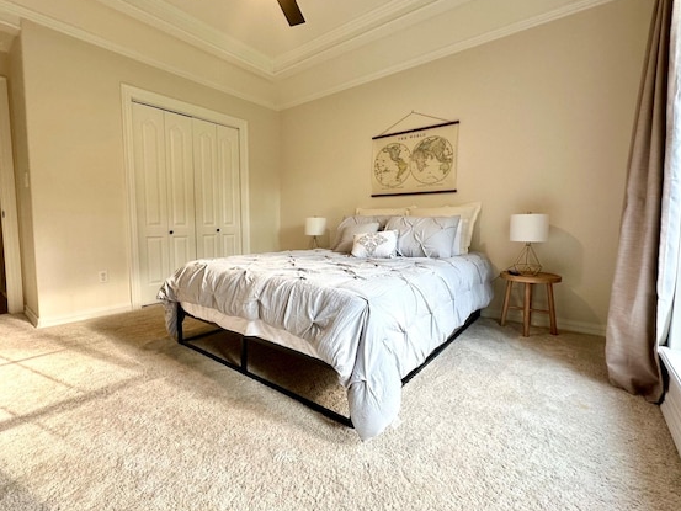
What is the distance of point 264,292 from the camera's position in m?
1.78

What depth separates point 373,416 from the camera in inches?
53.6

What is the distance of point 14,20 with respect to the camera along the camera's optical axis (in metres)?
2.50

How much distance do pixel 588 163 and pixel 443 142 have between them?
1.26m

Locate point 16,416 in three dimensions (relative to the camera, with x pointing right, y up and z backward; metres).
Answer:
(-1.57, -0.78, -1.52)

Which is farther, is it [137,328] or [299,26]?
[299,26]

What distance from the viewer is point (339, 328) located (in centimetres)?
142

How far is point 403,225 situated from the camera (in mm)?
3016

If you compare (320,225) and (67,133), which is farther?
(320,225)

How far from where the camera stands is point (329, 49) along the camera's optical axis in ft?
11.8

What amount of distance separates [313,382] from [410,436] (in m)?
0.66

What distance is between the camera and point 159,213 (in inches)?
142

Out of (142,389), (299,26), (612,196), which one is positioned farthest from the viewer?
(299,26)

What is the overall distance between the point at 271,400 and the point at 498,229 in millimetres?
2602

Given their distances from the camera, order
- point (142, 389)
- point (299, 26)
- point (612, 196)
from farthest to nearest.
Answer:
point (299, 26), point (612, 196), point (142, 389)

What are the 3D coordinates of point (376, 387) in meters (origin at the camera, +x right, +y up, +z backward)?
(0.15, -0.56, -1.38)

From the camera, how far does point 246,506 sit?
1085mm

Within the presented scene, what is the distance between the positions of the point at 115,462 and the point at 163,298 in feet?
4.24

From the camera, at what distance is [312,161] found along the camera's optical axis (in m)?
4.52

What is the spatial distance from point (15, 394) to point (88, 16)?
3143mm

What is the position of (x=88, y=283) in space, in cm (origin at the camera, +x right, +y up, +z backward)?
(-247, -27, -305)

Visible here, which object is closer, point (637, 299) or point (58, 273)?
point (637, 299)

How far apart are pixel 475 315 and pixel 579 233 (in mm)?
1109
